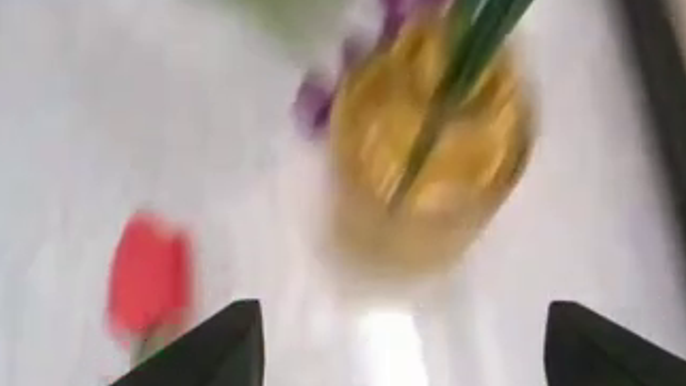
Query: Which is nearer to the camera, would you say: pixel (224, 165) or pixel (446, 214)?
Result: pixel (446, 214)
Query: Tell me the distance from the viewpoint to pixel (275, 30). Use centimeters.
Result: 32.8 cm
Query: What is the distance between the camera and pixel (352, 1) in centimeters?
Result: 33.5 cm
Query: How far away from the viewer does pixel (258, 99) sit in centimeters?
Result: 31.8 cm
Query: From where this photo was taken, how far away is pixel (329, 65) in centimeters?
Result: 32.3 cm
